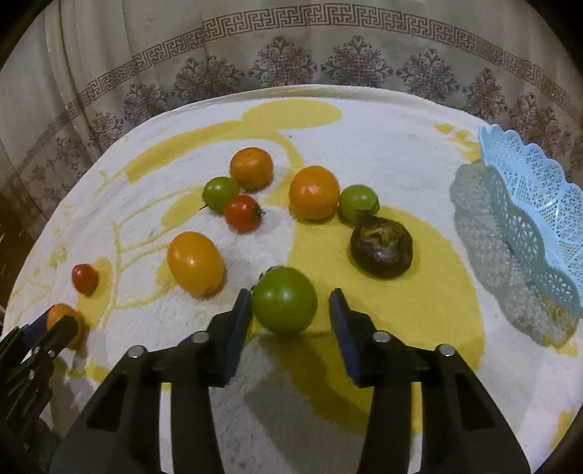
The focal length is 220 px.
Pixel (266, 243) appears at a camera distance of 16 centimetres.
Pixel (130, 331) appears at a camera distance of 12 centimetres.
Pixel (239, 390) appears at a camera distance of 10 centimetres.
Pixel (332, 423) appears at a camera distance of 8 centimetres.
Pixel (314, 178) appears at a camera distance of 15 centimetres.
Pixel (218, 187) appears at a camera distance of 17 centimetres.
